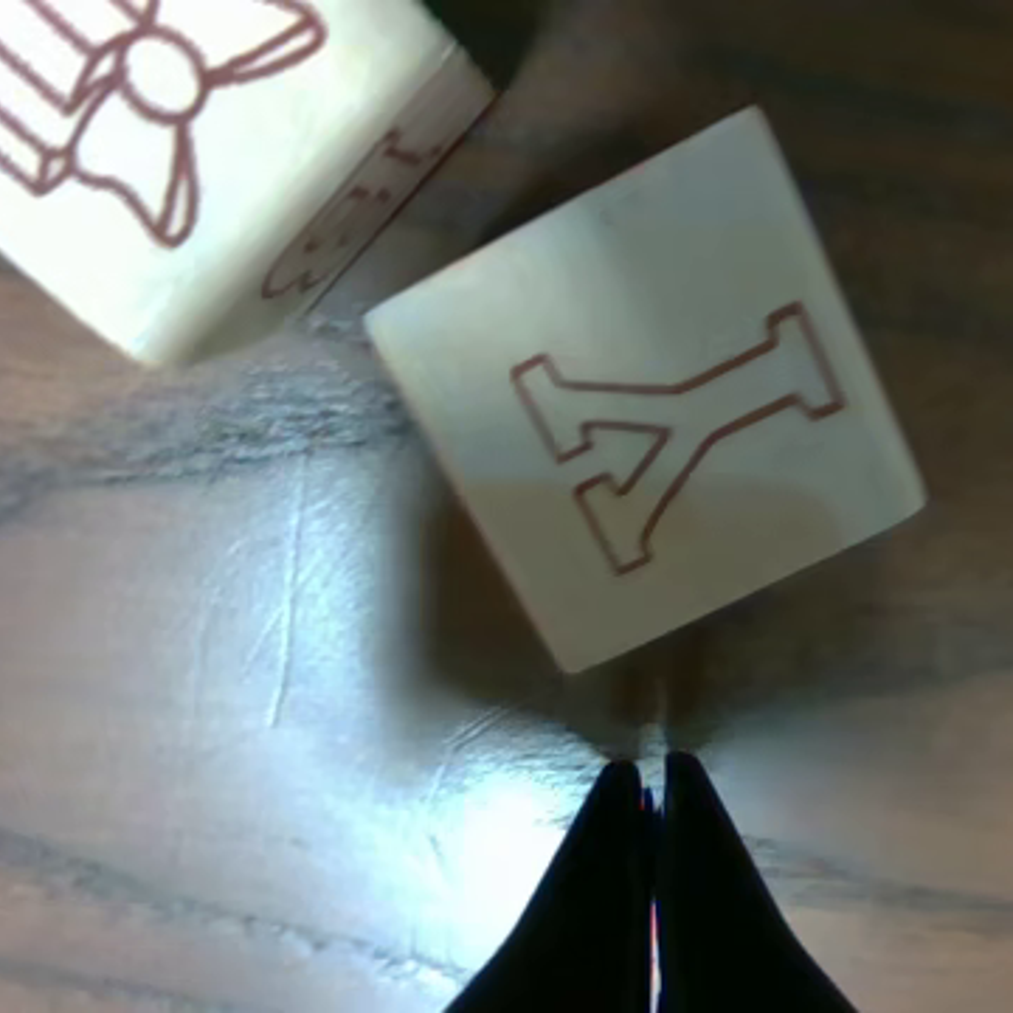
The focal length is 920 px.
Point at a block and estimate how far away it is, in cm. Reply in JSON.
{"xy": [628, 361], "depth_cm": 7.1}
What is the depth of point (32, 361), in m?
0.090
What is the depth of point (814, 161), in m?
0.086
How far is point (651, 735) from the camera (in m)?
0.103
